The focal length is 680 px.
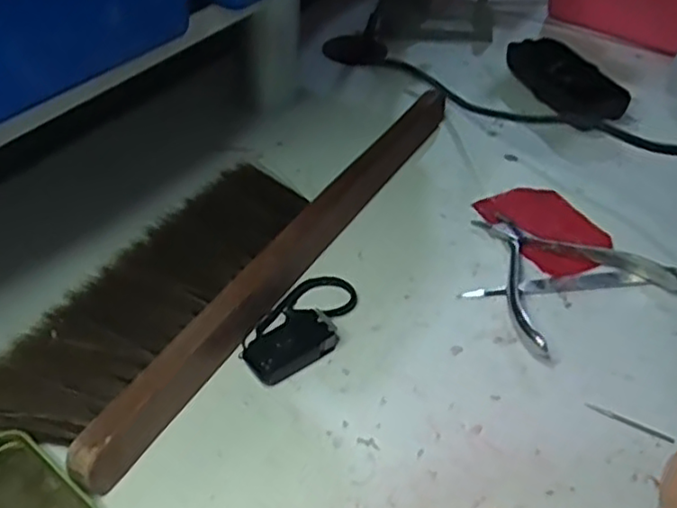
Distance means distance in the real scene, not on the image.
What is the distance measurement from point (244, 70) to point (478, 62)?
0.757 feet

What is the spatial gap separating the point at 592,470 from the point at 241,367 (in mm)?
171

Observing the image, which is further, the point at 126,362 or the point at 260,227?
the point at 260,227

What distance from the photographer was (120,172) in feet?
1.624

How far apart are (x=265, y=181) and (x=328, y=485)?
0.202 metres

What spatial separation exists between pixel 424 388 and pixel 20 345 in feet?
0.649

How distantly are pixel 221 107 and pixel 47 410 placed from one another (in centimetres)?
27.3

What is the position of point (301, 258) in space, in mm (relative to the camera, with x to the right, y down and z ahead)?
(-21, 2, 379)

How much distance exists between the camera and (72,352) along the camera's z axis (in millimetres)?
321

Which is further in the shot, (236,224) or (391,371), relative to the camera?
(236,224)

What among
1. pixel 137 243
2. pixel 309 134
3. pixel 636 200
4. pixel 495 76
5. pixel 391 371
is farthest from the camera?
pixel 495 76

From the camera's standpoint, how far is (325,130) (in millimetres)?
523

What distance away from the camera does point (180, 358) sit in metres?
0.313

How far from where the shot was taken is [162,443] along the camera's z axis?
0.309 m

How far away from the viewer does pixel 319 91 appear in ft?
1.836

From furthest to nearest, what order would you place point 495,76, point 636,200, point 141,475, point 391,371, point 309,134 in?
1. point 495,76
2. point 309,134
3. point 636,200
4. point 391,371
5. point 141,475

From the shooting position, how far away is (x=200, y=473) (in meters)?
0.300

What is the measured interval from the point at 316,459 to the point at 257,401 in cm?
4.2

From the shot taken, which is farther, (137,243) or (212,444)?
(137,243)

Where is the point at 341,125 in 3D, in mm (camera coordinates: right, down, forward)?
(2, -101, 529)

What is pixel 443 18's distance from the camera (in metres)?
0.676

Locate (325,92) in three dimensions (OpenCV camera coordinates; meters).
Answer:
(-0.011, -0.134, 0.561)

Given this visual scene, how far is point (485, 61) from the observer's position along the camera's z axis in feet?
2.025
